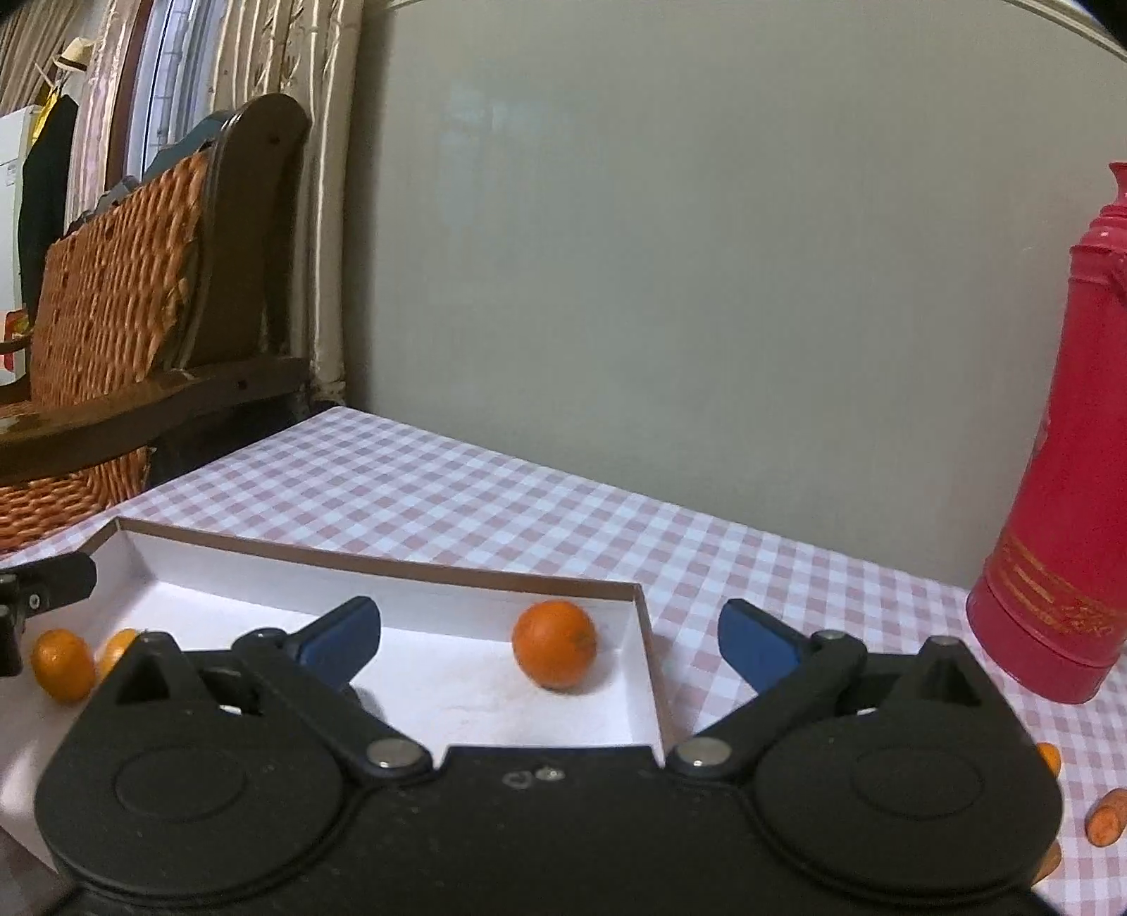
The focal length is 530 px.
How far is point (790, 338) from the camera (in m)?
0.386
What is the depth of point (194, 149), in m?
0.509
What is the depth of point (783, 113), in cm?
32.0
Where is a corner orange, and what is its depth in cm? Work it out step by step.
Location: (555, 643)
Edges: (513, 627), (595, 659)
Apparent size = sqrt((595 - 513)**2 + (659 - 627)**2) = 88 px
Physical size ~ 4.2 cm
Depth = focal length * physical size / apparent size = 530 * 4.2 / 88 = 25.3 cm
